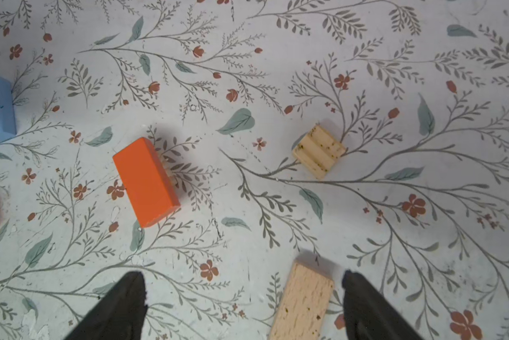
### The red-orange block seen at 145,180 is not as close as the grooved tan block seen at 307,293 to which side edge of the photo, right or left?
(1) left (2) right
2

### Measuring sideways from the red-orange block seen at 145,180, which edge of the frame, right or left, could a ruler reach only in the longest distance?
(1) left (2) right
2

